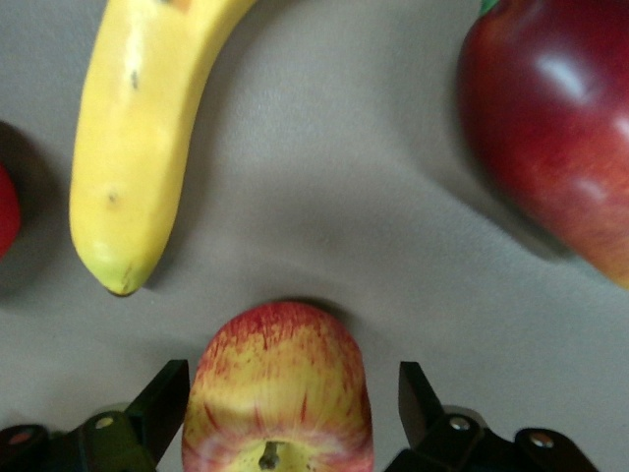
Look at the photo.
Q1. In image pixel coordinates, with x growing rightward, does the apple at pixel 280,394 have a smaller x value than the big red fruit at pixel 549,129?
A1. yes

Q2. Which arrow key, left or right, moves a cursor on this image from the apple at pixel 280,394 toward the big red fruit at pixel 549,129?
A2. right

